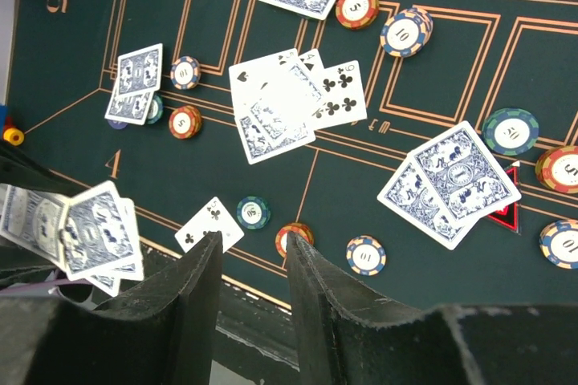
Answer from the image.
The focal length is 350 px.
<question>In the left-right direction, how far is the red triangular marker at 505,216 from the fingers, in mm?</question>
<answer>Right 238 mm.</answer>
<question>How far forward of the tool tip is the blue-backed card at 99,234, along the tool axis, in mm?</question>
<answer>81 mm.</answer>
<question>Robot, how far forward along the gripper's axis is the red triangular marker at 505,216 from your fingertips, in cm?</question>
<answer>12.7 cm.</answer>
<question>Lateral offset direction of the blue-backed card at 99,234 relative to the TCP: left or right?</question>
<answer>Left.</answer>
